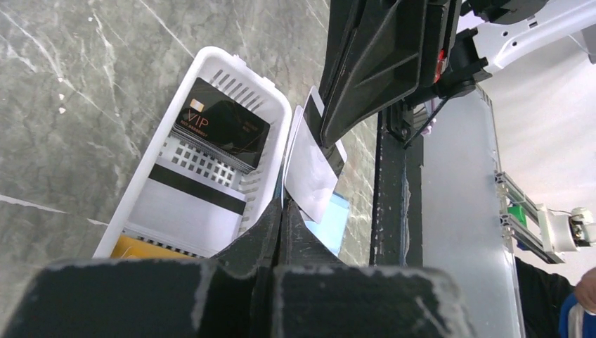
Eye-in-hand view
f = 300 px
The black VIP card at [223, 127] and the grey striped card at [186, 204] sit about 0.08 metres from each other.
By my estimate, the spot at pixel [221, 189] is 0.26 metres from the camera.
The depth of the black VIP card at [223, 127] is 0.28 metres.
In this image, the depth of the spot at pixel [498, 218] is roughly 0.76 metres.
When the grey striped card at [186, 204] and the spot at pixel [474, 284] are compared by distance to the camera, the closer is the grey striped card at [186, 204].
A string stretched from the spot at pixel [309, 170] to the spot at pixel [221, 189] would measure 0.12 metres.
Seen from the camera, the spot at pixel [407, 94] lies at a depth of 0.20 metres.
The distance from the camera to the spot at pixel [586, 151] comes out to 1.52 metres.
